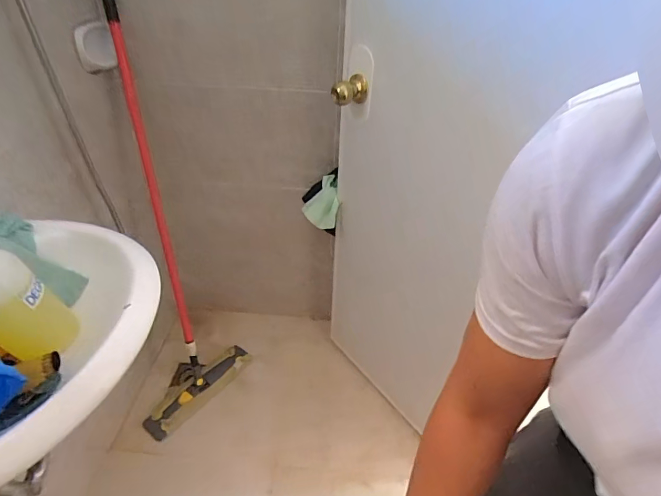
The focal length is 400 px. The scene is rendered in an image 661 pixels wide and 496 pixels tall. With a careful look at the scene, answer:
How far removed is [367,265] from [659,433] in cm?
112.2

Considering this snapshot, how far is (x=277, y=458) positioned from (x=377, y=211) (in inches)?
30.34

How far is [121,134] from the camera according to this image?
3.866ft

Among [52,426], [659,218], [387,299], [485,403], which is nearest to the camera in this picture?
[659,218]

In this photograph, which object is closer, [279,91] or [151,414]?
[279,91]

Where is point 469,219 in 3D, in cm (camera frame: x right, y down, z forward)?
(46.2, -9.5, 132.5)

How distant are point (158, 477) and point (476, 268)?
1.18m

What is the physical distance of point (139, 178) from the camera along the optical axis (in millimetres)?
1290

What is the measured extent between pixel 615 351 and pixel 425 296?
123.5 centimetres

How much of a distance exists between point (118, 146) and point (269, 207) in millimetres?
476

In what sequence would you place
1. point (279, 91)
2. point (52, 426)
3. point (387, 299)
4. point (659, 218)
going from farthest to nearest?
point (387, 299)
point (279, 91)
point (52, 426)
point (659, 218)

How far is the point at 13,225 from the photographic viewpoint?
25.65 inches

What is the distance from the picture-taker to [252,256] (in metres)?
1.41

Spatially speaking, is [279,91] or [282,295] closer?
[279,91]

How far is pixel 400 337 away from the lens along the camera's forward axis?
57.90 inches

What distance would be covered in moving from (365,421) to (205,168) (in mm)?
946

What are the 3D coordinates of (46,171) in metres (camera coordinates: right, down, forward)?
(-0.591, -0.160, 0.830)

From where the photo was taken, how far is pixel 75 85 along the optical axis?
98.0 cm

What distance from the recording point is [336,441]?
1.22m

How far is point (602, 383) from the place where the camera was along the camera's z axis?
23.2 cm

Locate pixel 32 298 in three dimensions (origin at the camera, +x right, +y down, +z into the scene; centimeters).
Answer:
(-40.9, 6.9, 54.8)

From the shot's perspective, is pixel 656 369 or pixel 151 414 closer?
pixel 656 369

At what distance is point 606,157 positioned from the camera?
0.20 m
